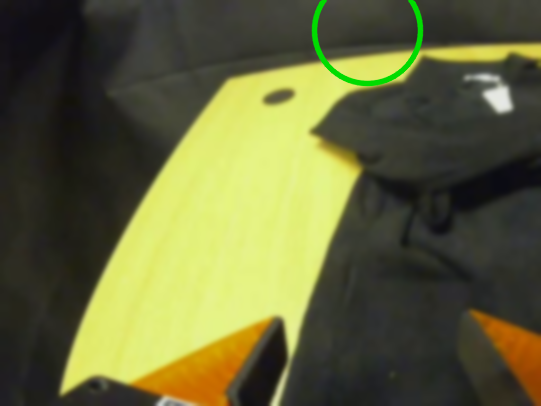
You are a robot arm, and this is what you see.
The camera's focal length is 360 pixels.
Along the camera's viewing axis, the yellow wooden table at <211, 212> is 352 mm out.
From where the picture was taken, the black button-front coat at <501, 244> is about 206 mm away.
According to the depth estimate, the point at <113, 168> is 850 mm from the camera.
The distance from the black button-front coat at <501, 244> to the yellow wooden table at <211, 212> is 263 mm.
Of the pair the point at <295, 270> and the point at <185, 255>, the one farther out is the point at <185, 255>.
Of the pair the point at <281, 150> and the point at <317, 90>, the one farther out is the point at <317, 90>.
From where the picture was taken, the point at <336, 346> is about 202 mm away.
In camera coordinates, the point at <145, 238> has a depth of 352 mm.
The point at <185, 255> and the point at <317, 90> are 342 mm apart.
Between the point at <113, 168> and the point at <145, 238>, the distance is 586 mm.
